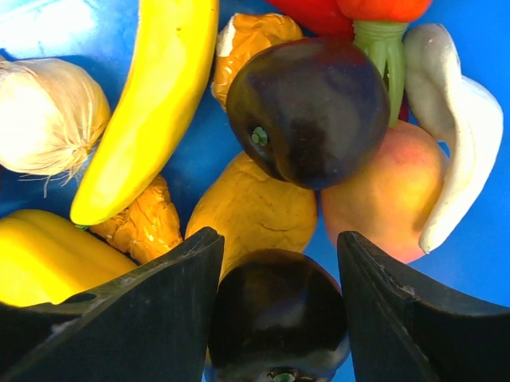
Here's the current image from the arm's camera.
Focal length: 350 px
> How far ahead of the fingertips, along the approach axis, is the dark eggplant at (309, 109)? [m] Tell me briefly.
0.014 m from the fingertips.
> In this picture, the dark eggplant at (309, 109) is left of the gripper or right? Tell me briefly.
Right, I think.
